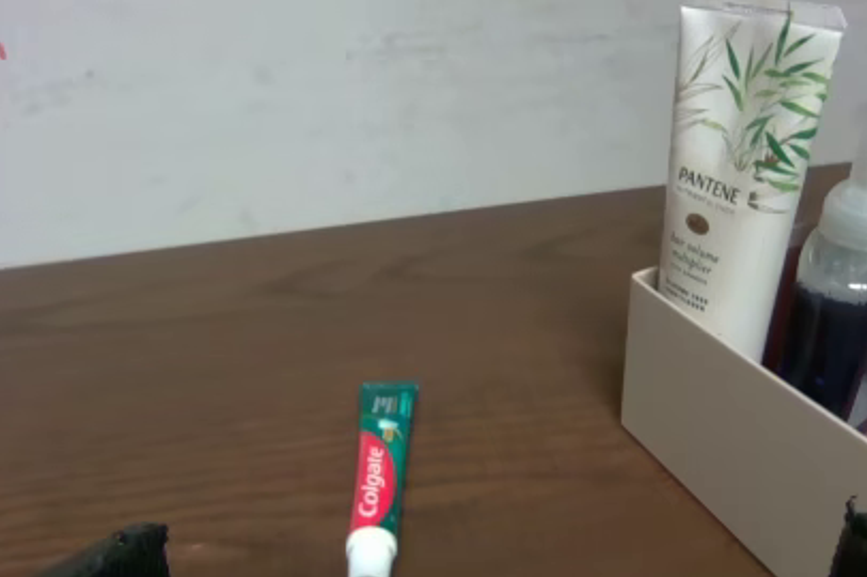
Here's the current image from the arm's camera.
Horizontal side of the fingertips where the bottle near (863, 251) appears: right
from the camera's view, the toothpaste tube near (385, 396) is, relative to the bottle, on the left.
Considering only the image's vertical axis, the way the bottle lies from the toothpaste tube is up.
